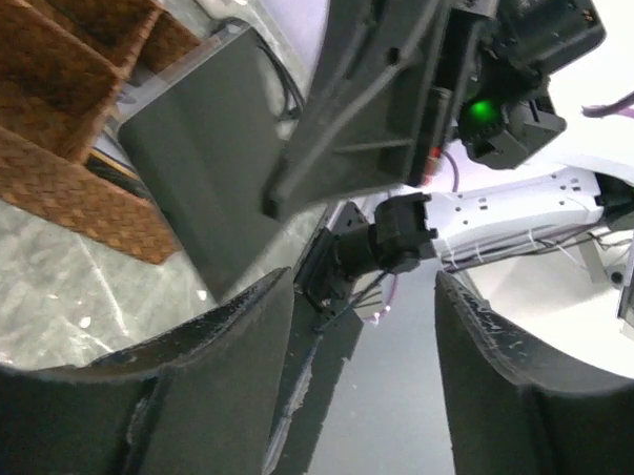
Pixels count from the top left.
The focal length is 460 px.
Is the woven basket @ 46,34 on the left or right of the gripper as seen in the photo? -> left
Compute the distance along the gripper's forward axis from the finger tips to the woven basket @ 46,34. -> approx. 21.5 cm
